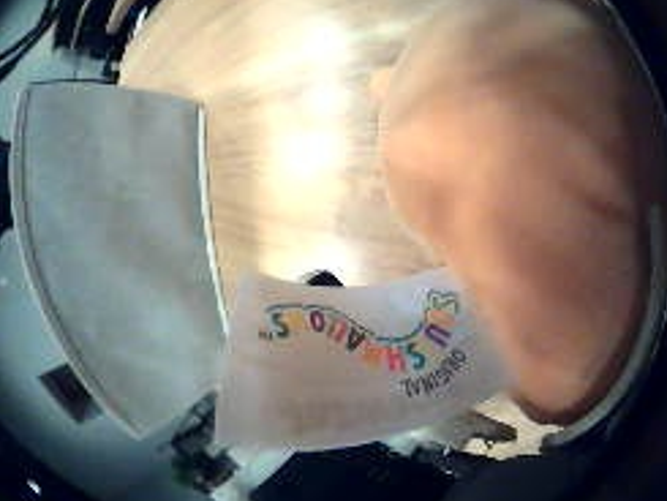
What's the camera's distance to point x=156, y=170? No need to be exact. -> I'd estimate 0.11 m.
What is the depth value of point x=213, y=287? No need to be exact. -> It's roughly 0.18 m from the lens.
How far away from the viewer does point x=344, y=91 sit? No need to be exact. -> The depth is 0.09 m.
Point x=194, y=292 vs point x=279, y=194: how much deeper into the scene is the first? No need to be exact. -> Just about 0.03 m.
